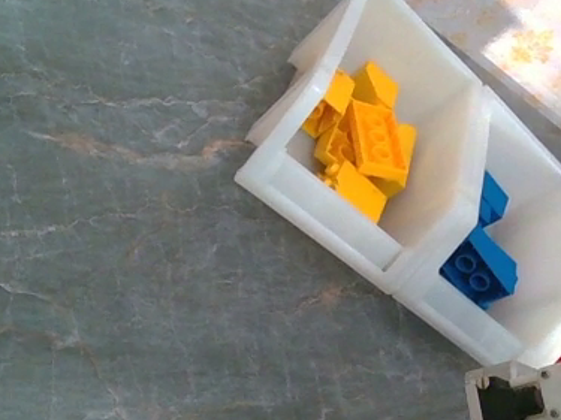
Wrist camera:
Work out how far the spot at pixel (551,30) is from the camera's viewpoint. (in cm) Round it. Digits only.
64
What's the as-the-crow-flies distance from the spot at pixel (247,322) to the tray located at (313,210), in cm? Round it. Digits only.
7
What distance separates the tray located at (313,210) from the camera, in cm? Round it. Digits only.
33
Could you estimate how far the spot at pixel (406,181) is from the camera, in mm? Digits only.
412
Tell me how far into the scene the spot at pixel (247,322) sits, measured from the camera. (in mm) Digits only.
320
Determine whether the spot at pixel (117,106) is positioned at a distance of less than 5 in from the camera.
No
